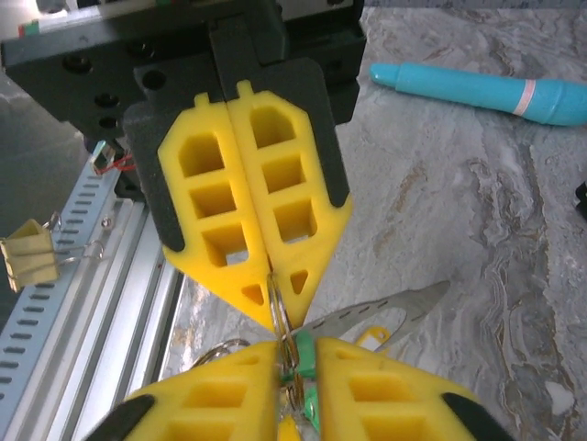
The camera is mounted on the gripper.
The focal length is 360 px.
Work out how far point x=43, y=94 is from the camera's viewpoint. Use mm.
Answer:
95 millimeters.
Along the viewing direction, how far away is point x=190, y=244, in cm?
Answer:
9.0 centimeters.
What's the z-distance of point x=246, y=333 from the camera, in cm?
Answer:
28.4 centimeters.
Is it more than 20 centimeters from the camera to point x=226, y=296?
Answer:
No.
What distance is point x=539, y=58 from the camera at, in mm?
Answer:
459 millimeters.
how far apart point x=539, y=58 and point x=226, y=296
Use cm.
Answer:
54.6 centimeters.
